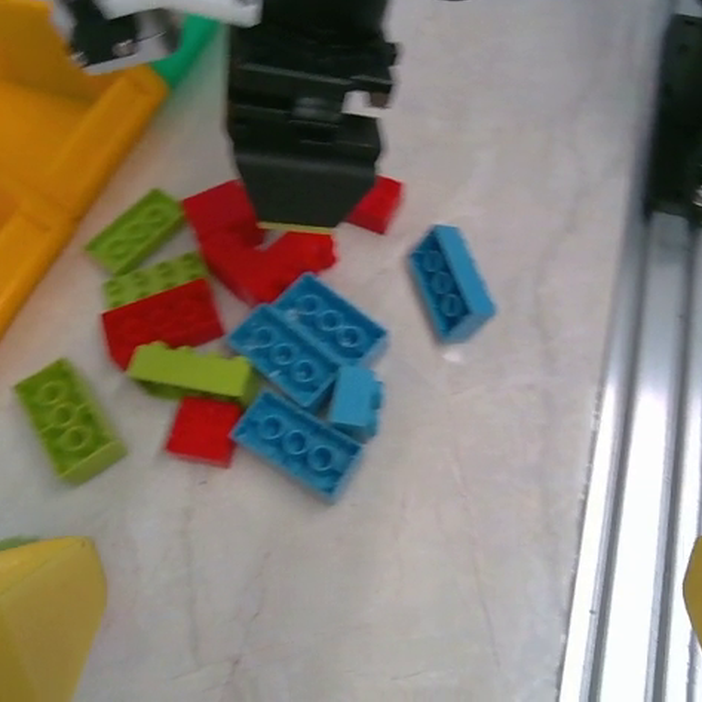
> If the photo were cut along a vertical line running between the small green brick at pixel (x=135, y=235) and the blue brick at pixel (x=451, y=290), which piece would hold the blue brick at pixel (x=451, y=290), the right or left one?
right
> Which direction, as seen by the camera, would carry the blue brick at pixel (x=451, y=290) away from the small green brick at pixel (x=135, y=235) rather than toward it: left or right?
right
